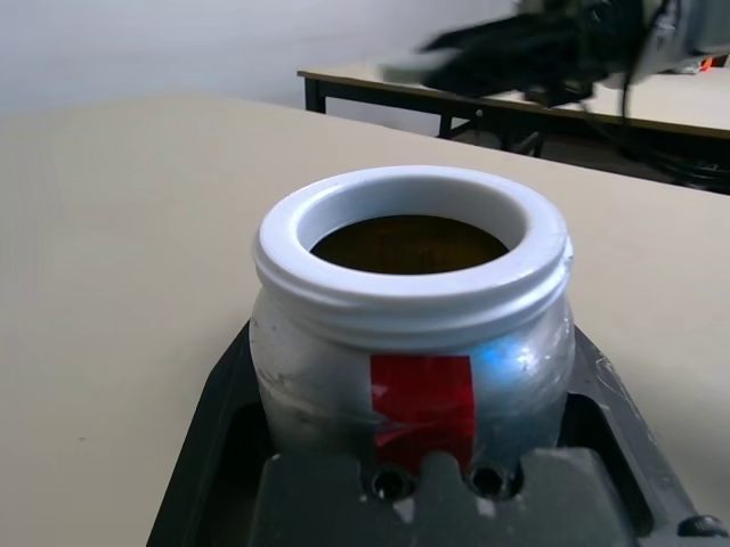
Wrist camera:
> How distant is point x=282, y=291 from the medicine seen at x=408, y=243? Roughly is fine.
About 4 centimetres
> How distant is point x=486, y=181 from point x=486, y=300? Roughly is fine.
About 4 centimetres
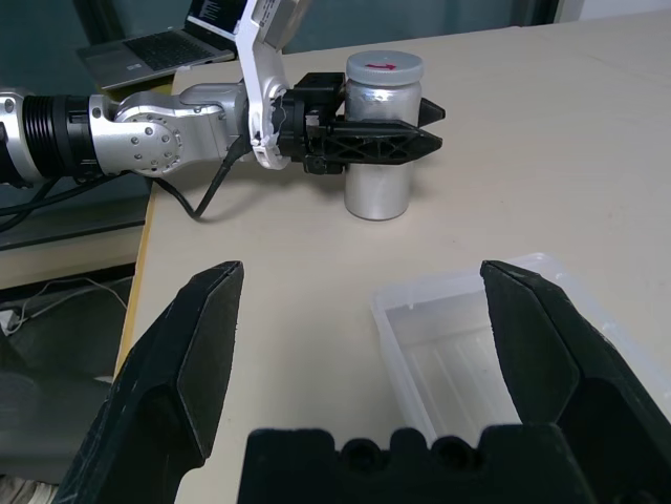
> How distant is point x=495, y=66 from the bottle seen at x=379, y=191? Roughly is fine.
About 45 centimetres
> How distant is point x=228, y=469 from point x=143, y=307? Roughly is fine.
About 13 centimetres
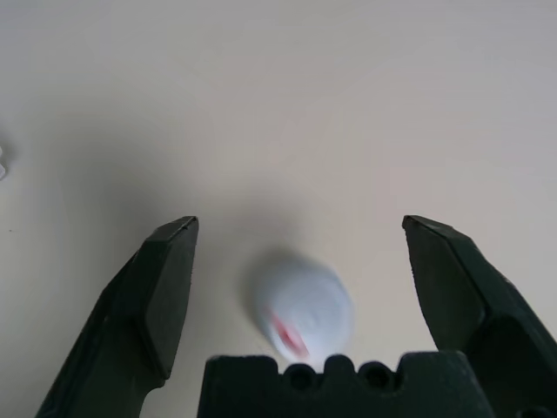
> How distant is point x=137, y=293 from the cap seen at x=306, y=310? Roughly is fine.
About 13 centimetres
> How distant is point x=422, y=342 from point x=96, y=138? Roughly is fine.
About 24 centimetres
